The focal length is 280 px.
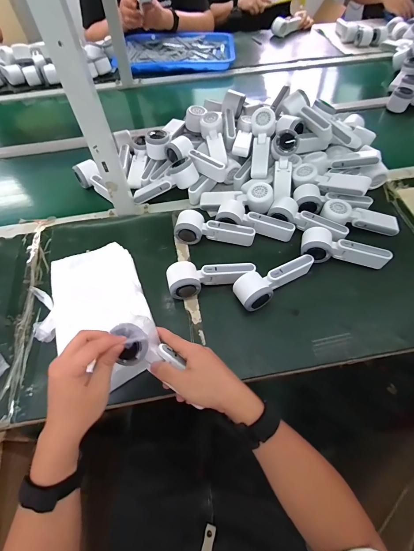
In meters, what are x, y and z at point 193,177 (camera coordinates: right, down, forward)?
(-0.032, -0.228, 0.646)

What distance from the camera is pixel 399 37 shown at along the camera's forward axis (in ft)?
3.704

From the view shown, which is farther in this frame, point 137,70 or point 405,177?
point 137,70

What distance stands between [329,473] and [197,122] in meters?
0.772

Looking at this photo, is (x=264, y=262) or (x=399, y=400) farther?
(x=399, y=400)

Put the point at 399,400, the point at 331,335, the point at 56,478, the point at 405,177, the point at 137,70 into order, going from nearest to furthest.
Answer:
the point at 56,478 → the point at 331,335 → the point at 405,177 → the point at 399,400 → the point at 137,70

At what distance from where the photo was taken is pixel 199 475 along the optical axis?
54.4 centimetres

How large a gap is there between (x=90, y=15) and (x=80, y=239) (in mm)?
1268

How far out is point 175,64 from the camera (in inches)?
41.20

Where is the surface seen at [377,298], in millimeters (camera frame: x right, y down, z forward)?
(333, 45, 543)

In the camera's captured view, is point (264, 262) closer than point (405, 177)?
Yes

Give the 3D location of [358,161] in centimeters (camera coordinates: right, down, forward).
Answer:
(34.8, -26.1, 63.5)

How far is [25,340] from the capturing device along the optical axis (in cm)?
50.0

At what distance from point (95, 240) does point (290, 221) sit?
1.412ft

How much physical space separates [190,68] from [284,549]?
1.386 m

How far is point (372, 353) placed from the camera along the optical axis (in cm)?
48.2

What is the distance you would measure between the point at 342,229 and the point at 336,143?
27.1cm

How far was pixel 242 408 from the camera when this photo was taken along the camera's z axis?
336mm

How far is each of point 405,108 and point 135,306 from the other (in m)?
0.989

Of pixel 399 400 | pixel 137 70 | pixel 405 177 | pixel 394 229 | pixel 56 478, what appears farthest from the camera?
pixel 137 70

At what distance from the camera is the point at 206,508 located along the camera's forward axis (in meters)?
0.489

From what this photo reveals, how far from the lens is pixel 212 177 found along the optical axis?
0.659m

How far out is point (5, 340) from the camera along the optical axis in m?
0.504
